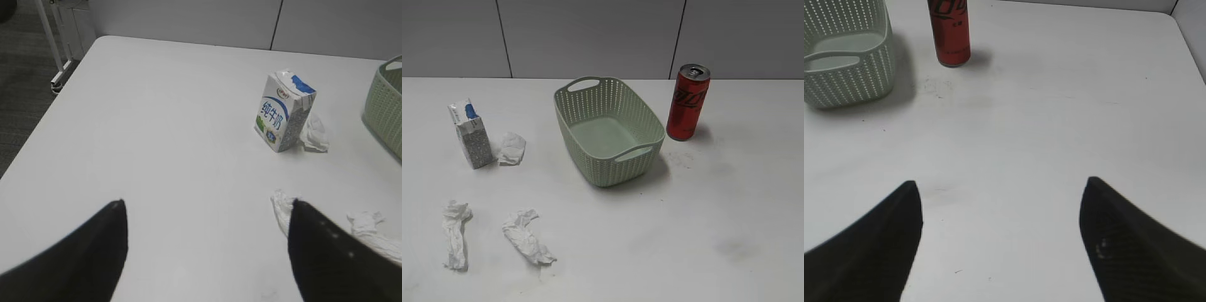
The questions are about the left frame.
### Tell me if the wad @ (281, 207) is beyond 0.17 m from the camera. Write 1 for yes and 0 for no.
1

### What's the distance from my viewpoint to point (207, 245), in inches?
14.7

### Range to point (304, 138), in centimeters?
49.8

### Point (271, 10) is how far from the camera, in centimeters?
65.5

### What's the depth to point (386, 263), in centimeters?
7.7

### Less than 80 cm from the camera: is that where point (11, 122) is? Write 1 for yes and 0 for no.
0

